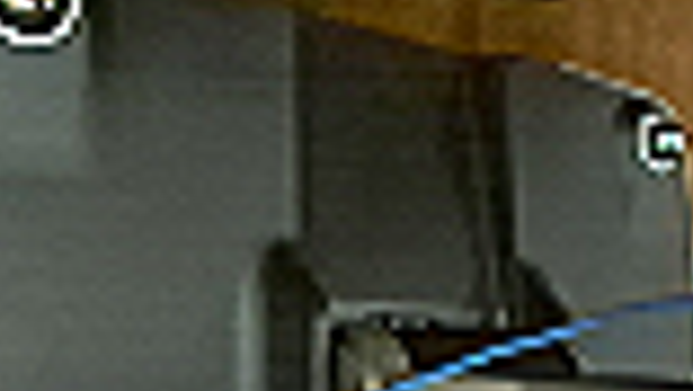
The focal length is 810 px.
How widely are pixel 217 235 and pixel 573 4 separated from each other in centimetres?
78.2

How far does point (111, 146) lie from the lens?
1.682 ft

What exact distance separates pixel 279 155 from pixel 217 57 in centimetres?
7.6

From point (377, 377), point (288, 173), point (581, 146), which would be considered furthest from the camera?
point (581, 146)

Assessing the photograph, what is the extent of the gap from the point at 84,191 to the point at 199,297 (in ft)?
0.30

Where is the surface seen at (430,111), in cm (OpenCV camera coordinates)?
(7.3, -7.1, 68.3)

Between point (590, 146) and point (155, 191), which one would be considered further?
point (590, 146)

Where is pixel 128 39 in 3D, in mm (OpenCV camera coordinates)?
(-134, -97, 533)

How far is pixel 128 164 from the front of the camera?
0.52 m

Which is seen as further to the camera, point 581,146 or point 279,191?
point 581,146

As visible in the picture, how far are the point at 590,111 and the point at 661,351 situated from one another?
0.23 metres

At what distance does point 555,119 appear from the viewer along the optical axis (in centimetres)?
69.3

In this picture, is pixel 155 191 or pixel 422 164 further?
pixel 422 164

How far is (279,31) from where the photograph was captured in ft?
1.88

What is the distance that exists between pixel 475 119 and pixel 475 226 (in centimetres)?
9.6

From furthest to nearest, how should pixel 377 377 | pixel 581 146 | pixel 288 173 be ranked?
pixel 581 146
pixel 288 173
pixel 377 377

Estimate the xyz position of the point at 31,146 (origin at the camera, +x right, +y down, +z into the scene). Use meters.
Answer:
(-0.180, -0.027, 0.494)

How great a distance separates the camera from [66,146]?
0.50 metres

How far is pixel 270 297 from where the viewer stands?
519 millimetres

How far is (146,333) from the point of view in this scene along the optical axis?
48.8 cm

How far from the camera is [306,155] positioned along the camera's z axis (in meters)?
0.60

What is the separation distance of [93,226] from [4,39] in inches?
4.65

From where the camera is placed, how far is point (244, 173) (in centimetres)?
53.9
